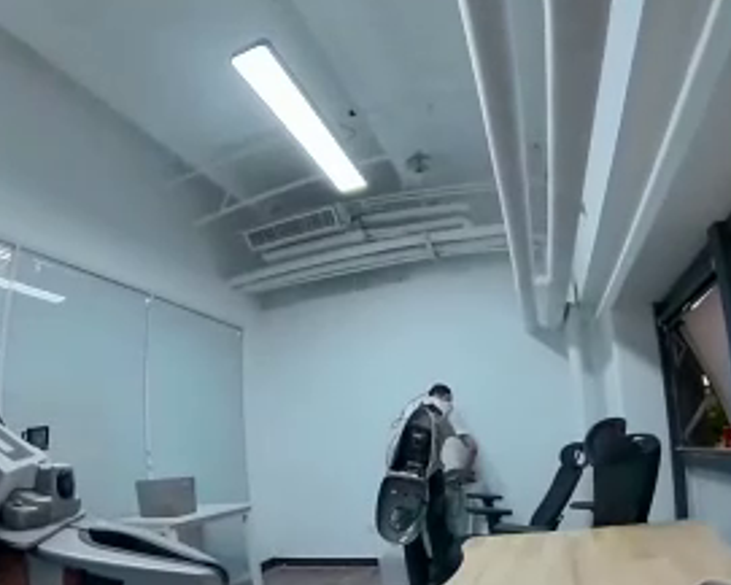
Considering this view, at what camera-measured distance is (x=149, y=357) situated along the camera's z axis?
3.28 meters

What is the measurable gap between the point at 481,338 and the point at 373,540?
2091 mm

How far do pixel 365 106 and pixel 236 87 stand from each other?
0.88 m

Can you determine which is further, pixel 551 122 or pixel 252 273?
pixel 252 273

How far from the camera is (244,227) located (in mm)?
4466

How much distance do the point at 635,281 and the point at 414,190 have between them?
7.596 ft

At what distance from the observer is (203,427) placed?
358.1 centimetres

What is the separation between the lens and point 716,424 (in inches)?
62.29

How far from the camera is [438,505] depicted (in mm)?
2450

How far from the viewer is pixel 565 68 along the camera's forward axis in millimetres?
1040

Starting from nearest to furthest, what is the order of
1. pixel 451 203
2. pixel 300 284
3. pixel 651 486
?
pixel 651 486
pixel 451 203
pixel 300 284

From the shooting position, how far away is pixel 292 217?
382.0cm

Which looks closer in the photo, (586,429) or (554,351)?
(586,429)

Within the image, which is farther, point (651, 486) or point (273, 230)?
point (273, 230)

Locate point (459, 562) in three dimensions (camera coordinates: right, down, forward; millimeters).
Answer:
(550, 1780, 2259)

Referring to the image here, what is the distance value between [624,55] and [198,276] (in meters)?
3.73

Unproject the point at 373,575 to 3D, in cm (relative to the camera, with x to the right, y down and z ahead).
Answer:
(-6.3, 243.0, 304.3)

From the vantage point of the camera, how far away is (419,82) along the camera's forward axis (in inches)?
110.09

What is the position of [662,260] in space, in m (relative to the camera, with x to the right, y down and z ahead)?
(1.313, -0.228, 1.573)

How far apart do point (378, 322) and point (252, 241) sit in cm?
142.1

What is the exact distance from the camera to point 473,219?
3.66 meters

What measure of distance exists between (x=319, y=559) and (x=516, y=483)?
6.617 feet

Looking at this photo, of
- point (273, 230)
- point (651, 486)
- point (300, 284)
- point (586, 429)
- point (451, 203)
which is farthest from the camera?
point (300, 284)
